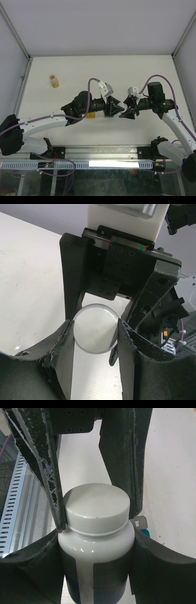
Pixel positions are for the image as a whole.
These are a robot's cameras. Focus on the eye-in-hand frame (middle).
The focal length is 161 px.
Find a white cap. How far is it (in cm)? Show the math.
Position in the image: (94, 326)
Edges: (95, 303), (95, 353)
Size in pixels = 353 - 303 = 50 px
Physical size ≈ 4.3 cm
Distance from the camera = focal length * physical size / size in pixels = 161 * 4.3 / 50 = 13.8 cm
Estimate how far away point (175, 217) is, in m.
0.163
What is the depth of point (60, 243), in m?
0.127
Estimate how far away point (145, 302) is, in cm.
14.5
